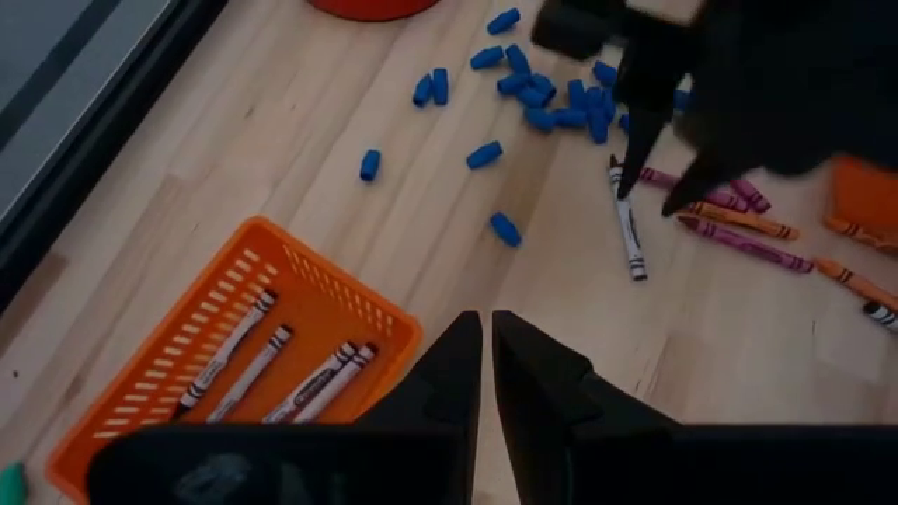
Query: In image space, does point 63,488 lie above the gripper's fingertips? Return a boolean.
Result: false
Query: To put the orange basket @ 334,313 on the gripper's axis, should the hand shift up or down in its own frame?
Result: down
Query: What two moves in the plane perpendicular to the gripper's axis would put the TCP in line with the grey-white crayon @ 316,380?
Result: left by 9.0 centimetres and down by 10.3 centimetres
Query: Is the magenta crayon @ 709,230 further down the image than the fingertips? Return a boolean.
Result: false
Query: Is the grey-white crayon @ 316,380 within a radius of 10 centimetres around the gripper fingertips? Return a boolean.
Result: false
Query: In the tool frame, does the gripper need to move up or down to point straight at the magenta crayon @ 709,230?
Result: down
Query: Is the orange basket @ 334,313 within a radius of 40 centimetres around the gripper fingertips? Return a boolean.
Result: true
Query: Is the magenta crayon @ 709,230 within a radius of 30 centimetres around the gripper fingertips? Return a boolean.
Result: true
